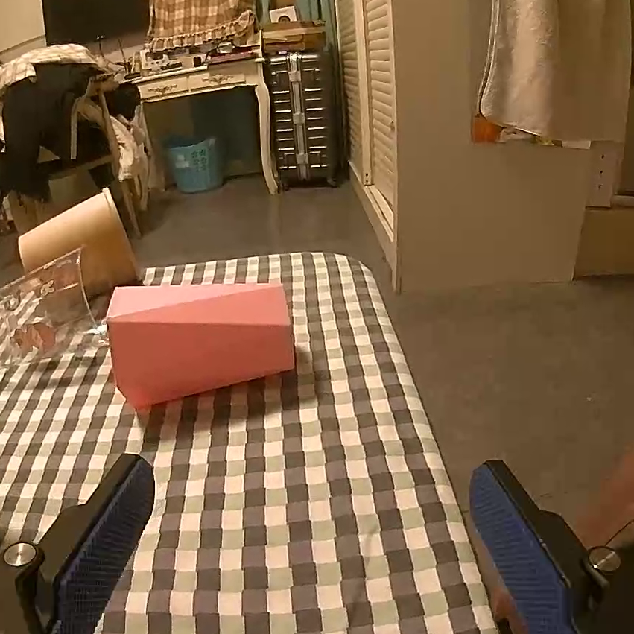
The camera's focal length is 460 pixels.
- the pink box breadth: 0.06 m
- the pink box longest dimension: 0.09 m
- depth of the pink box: 0.23 m
